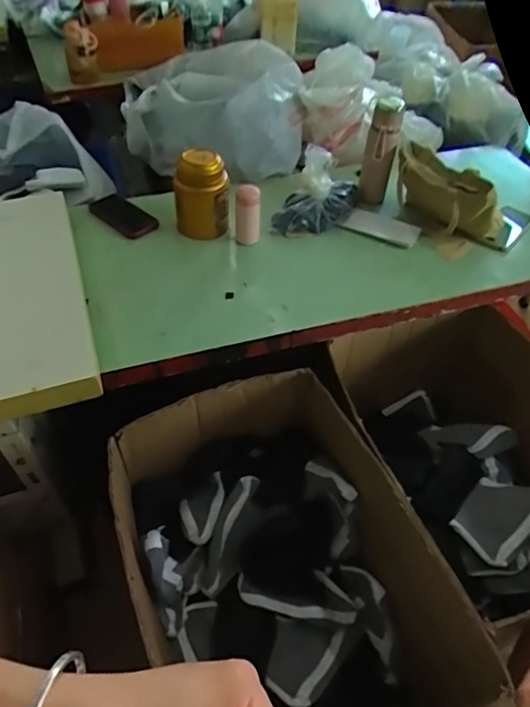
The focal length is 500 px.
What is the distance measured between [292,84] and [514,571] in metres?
1.26

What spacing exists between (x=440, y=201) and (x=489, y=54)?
3.029 feet

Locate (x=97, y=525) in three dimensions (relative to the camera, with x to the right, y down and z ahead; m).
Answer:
(-0.428, 0.440, 1.277)

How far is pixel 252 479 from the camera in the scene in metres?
1.14

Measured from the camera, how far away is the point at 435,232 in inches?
44.39

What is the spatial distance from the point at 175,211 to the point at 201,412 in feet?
1.45

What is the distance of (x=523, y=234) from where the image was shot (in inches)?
45.65

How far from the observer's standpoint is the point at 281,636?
104.3 cm

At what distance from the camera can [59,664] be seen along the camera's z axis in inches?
9.09

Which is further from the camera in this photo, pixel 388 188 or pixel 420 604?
pixel 388 188

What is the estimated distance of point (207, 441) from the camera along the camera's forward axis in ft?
3.76

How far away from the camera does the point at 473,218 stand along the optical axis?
40.59 inches

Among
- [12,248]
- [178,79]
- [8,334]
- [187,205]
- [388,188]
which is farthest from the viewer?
[178,79]

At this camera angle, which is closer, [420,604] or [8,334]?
[8,334]

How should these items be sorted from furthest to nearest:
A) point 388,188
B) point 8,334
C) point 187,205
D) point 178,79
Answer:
point 178,79
point 388,188
point 187,205
point 8,334

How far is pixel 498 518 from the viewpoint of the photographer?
3.492ft

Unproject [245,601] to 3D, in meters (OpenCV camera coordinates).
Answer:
(-0.042, 0.522, 1.051)

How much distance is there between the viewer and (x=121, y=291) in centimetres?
98.8

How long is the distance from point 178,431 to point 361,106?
3.015ft

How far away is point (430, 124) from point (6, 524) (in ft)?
4.93

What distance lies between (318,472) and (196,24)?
4.578 ft

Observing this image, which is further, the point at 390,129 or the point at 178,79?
the point at 178,79

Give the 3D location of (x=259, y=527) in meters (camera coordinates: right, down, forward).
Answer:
(-0.012, 0.382, 1.097)
